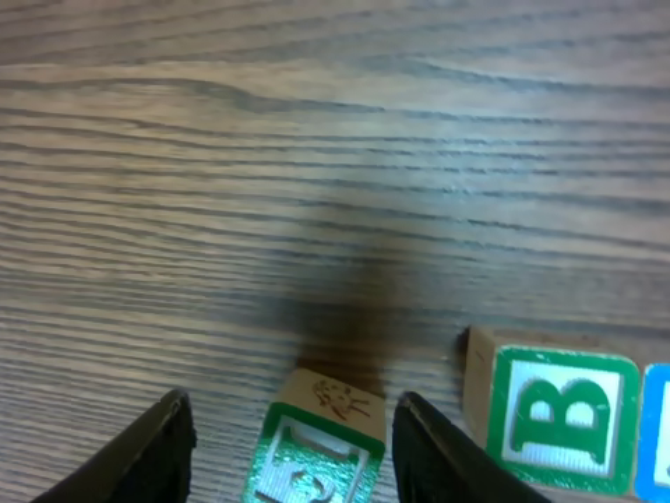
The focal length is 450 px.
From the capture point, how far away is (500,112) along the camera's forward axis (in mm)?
133

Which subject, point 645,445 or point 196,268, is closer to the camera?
point 645,445

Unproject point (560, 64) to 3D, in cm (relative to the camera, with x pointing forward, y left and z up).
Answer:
(13.1, -6.2, 5.2)

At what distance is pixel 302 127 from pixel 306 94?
0.034 ft

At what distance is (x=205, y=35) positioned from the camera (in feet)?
0.46

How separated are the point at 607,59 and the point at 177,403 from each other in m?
0.14

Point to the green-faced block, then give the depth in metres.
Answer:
(316, 454), 0.103 metres

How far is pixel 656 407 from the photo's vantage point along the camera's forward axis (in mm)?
100

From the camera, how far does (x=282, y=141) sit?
0.14 meters

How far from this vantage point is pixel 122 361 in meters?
0.14

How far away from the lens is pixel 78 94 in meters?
0.14

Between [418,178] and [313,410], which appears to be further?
[418,178]

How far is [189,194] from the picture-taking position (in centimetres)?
14.2

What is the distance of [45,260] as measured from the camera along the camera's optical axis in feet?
0.48

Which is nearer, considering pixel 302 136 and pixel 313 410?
pixel 313 410

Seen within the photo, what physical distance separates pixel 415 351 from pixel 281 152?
0.07 m

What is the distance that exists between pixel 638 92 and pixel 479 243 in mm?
57

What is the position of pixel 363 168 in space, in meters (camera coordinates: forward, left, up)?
(0.136, -0.008, 0.025)
